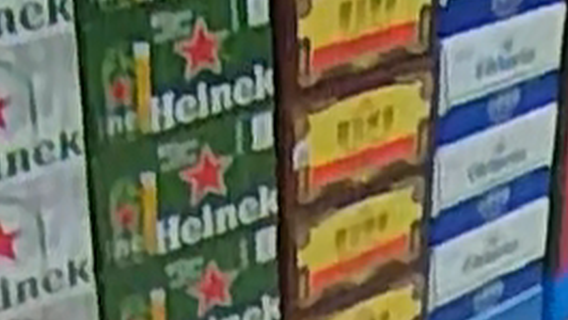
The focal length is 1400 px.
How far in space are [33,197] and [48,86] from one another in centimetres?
14.9

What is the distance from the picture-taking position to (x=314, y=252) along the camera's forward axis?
2.124 meters

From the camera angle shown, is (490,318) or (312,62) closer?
(312,62)

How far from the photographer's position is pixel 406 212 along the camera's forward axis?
2.262 metres

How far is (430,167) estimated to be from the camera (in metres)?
2.216

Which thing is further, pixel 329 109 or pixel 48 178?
pixel 329 109

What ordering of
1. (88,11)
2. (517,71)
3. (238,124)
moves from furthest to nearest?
1. (517,71)
2. (238,124)
3. (88,11)

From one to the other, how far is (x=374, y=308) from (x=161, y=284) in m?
0.415

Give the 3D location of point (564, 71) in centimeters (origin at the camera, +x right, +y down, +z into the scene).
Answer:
(47.7, -15.1, 235.7)

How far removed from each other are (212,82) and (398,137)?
0.347 m

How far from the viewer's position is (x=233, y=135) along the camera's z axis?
198.0cm

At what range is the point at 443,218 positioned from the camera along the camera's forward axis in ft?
7.626

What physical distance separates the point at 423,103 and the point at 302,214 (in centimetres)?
27.2

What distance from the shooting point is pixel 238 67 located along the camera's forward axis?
194.7 cm

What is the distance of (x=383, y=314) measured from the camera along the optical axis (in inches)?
89.63

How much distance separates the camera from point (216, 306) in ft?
6.736

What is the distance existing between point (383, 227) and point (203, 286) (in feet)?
1.188

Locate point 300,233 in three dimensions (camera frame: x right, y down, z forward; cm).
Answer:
(2.4, 10.8, 206.7)

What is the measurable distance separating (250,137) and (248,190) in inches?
3.01

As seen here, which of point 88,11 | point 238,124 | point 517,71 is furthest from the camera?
point 517,71

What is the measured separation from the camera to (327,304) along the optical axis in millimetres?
2189

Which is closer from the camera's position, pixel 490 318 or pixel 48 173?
pixel 48 173

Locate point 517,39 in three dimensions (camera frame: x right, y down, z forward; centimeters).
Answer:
(39.0, -20.2, 231.9)
